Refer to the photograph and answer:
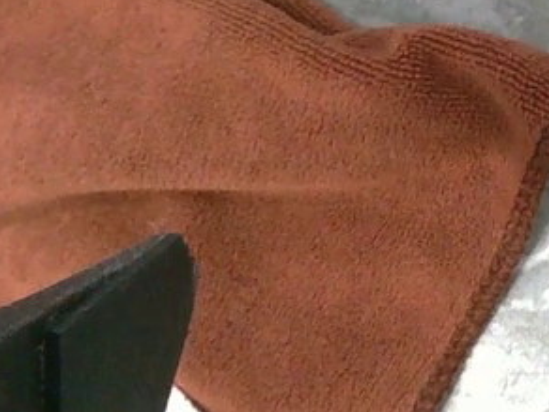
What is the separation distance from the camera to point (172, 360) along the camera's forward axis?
14.8 cm

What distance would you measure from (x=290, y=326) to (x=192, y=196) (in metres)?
0.04

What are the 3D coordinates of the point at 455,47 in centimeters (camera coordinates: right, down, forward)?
(4.0, -3.5, 17.5)

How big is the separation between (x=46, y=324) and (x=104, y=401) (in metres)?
0.02

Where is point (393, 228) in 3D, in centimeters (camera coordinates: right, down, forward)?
(3.0, 0.6, 20.5)

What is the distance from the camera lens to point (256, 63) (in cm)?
20.6

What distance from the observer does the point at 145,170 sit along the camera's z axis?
0.755 feet

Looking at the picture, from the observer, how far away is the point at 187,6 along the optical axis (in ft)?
0.71

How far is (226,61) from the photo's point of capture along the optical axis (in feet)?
0.69

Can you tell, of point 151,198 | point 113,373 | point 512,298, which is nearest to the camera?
point 113,373

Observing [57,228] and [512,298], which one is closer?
[512,298]

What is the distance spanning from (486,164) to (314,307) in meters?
0.06

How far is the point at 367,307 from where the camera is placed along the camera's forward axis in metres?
0.21

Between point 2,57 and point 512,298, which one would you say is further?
point 2,57

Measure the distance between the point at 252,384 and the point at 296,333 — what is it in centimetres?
1.9

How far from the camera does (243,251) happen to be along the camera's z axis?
0.23m

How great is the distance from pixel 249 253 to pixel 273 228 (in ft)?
0.04

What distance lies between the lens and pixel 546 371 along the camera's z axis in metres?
0.20

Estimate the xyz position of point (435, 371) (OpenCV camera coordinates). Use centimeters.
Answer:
(4.2, 4.3, 21.0)

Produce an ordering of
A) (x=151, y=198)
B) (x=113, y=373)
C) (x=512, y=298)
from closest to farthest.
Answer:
(x=113, y=373) < (x=512, y=298) < (x=151, y=198)

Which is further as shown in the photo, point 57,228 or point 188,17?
point 57,228

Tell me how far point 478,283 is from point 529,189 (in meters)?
0.03

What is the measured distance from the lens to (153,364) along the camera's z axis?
0.14m
